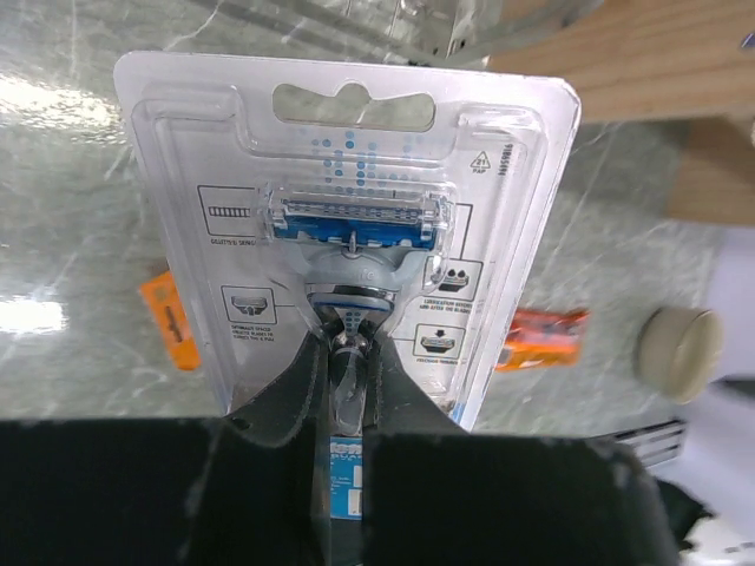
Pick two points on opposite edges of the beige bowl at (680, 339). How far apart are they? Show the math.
True size: about 12.9 cm
Opposite edges: (659, 389), (699, 309)
Size in pixels = sqrt((699 - 659)^2 + (389 - 309)^2) = 89 px
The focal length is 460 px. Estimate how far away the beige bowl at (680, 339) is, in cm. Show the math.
Depth = focal length * true size / size in pixels = 460 * 12.9 / 89 = 66.7 cm
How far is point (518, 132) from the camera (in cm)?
10.6
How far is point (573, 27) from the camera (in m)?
0.349
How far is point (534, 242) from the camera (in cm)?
12.4
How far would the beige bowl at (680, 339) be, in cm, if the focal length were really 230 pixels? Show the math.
Depth = focal length * true size / size in pixels = 230 * 12.9 / 89 = 33.3 cm
